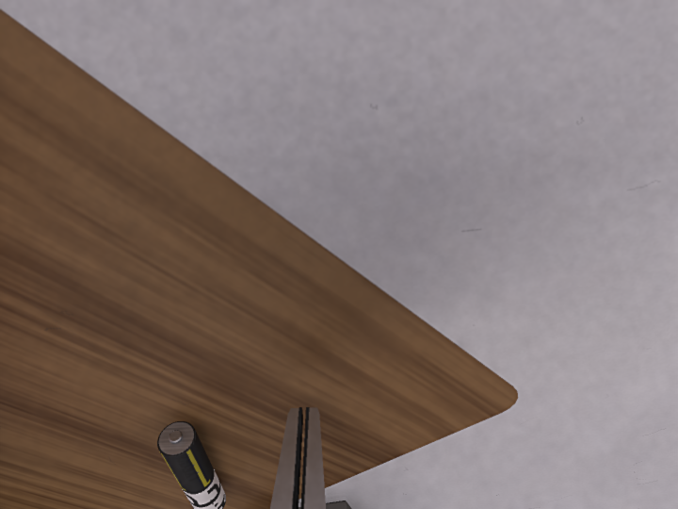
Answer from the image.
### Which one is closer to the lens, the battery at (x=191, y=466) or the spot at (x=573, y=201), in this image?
spot at (x=573, y=201)

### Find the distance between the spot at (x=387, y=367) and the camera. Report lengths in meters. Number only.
0.136

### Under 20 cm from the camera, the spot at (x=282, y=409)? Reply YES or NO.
YES

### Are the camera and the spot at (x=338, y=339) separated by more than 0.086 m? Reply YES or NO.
YES

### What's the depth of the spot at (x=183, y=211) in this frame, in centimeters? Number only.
9.9

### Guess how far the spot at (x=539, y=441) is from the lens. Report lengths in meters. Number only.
0.167

